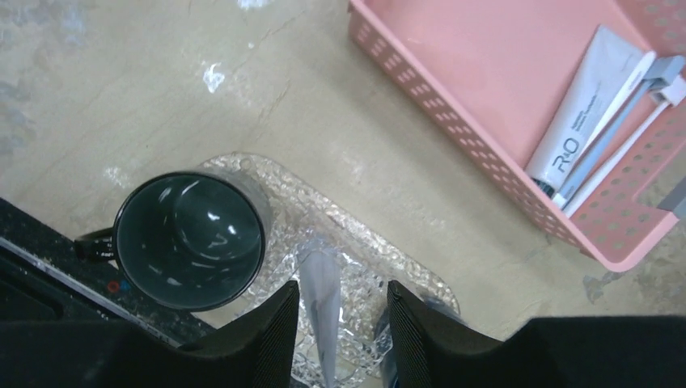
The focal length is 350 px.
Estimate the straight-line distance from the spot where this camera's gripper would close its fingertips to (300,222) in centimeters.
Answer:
17.2

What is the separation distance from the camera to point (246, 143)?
0.30m

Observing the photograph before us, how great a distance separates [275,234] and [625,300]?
0.37m

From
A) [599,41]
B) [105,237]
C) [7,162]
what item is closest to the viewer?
[105,237]

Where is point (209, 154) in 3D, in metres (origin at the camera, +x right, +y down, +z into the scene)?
(-0.118, -0.037, 0.295)

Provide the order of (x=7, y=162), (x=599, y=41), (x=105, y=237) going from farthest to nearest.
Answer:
1. (x=599, y=41)
2. (x=7, y=162)
3. (x=105, y=237)

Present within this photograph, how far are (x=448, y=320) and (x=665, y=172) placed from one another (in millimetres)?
310

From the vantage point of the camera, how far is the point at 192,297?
229 millimetres

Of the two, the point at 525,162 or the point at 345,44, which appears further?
the point at 525,162

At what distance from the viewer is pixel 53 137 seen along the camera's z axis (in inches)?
10.98

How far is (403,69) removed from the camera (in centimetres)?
25.7

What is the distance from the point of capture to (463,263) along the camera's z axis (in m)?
0.34

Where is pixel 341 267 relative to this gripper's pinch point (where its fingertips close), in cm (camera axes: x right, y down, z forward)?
(-0.5, 2.7, 17.5)

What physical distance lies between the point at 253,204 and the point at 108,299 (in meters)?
0.21

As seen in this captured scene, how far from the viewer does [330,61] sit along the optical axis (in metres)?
0.29

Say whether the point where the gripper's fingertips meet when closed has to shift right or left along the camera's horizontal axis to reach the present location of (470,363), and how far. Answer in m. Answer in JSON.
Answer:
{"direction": "right", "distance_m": 0.019}

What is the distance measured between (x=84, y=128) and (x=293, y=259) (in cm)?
20.1

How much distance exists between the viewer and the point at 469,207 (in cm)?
33.0

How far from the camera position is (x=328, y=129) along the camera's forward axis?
303mm

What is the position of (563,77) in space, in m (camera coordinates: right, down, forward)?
(0.196, -0.111, 0.318)

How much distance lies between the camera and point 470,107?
313mm

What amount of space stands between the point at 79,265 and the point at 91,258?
4.64 inches

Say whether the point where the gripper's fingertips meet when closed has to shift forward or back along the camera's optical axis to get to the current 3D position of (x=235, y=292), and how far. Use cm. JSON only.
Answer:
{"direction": "forward", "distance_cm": 7.7}

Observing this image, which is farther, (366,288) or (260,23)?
(366,288)

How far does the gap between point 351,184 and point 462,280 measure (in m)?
0.14

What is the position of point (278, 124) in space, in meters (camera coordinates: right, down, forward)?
(-0.060, -0.063, 0.298)
